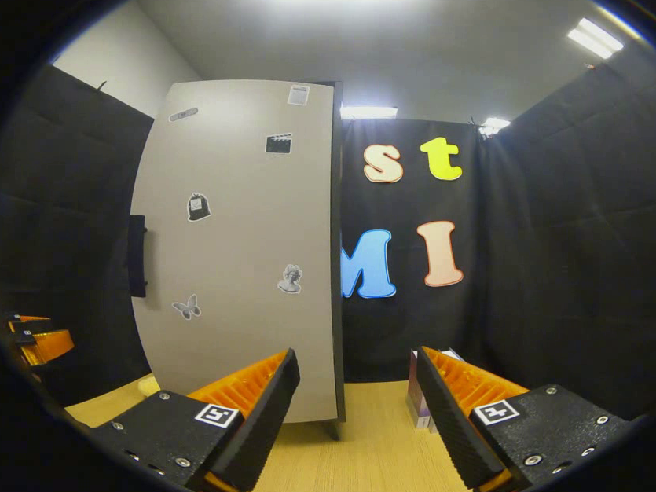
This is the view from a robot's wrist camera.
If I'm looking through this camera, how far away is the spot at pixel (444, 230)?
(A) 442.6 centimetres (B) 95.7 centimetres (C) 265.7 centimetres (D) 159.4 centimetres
B

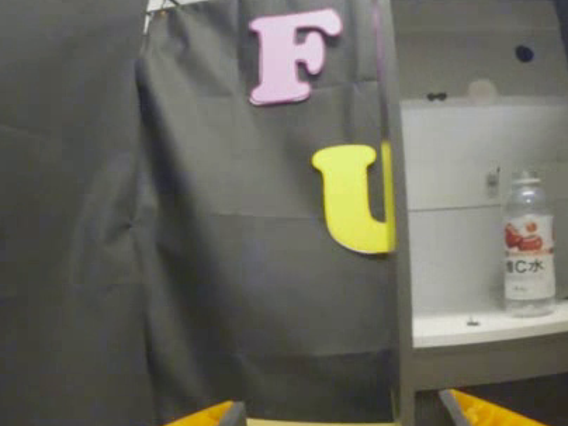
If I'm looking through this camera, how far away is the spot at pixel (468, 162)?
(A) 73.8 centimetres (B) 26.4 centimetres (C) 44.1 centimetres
A

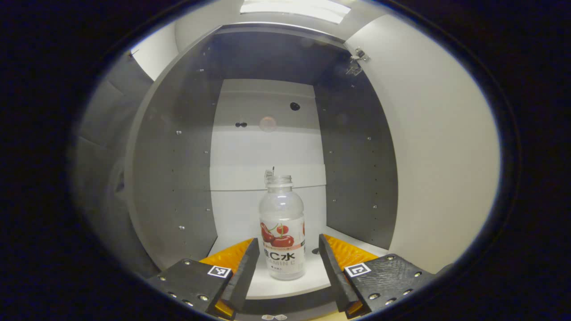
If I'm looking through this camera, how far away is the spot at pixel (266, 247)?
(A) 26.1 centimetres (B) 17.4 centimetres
B

